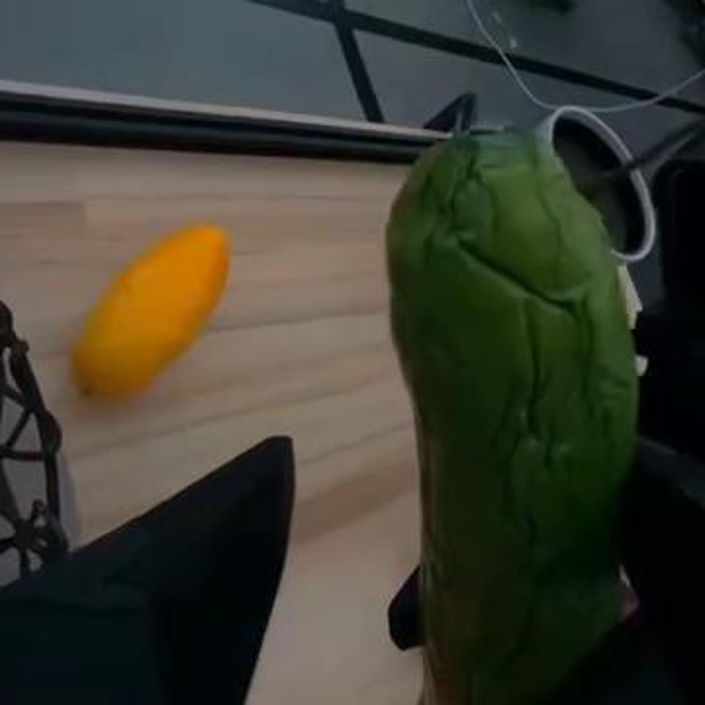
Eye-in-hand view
Moving straight along its axis, the tool tip reaches the level of the smooth yellow-orange fruit after 22 centimetres.
The side offset from the fingertips to the smooth yellow-orange fruit works out to 13 centimetres to the left.
